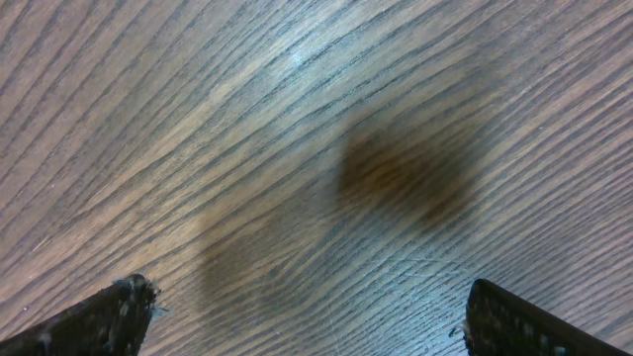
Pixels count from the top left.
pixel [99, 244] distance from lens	148 mm
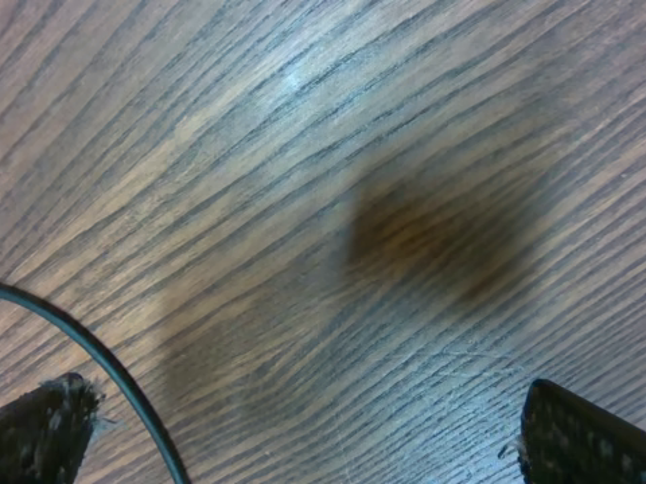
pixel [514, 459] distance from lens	135 mm
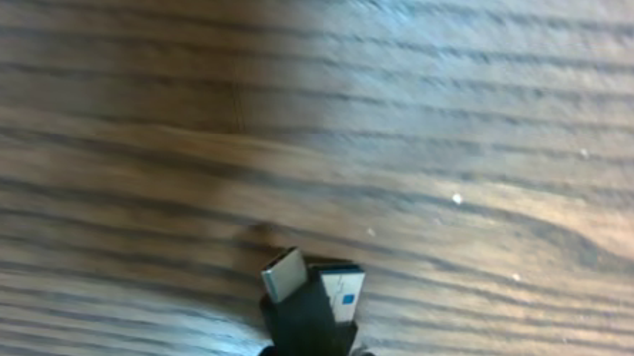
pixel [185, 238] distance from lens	93 mm
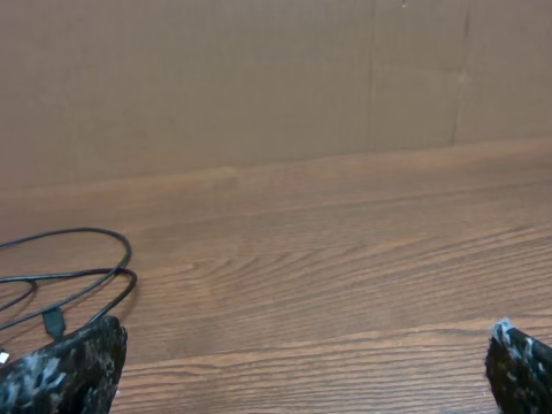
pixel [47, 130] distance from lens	597 mm
